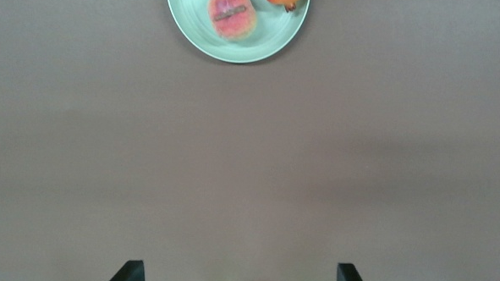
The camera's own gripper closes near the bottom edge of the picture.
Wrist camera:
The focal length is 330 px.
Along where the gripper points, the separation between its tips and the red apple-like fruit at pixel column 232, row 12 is 13.4in.
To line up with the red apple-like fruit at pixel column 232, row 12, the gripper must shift left.
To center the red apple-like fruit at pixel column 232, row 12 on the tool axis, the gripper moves 1.3in left and 8.8in up.
